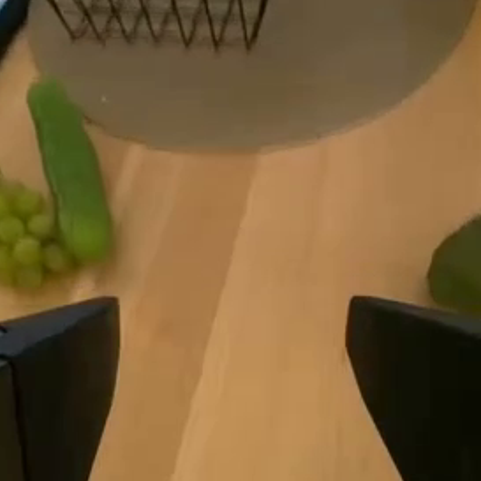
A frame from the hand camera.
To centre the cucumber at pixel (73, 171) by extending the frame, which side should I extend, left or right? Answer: left
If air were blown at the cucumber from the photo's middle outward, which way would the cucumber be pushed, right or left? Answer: left
